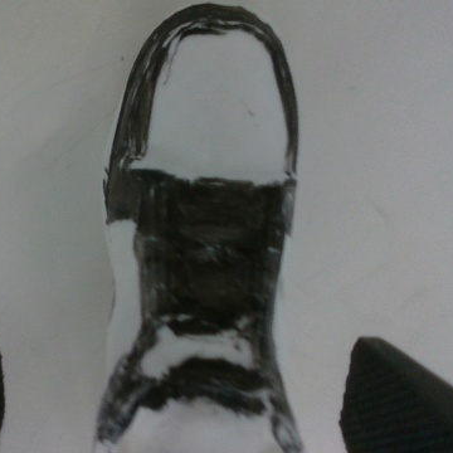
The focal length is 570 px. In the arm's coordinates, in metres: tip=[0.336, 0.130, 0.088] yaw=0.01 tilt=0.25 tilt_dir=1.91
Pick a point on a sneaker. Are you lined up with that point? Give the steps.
Sneaker: at (199, 252)
Spot straight below the gripper: (176, 346)
Gap right in the image ≈ 0.005 m
Gap up in the image ≈ 0.021 m
Image right, in the arm's axes = (cos(yaw), sin(yaw)) = (cos(0.01), sin(0.01)) = (1.000, 0.010)
Image up, in the arm's axes = (-sin(yaw), cos(yaw)) = (-0.010, 1.000)
Move = gap right × image right + gap up × image up = 0.005 × (1.000, 0.010) + 0.021 × (-0.010, 1.000) = (0.005, 0.021) m
Target = tip + move = (0.336, 0.130) + (0.005, 0.021) = (0.341, 0.151) m
Length of the move = √(0.005² + 0.021²) = 0.022 m
Lined up (within 0.02 m)? 0.022 ≥ 0.02, so no
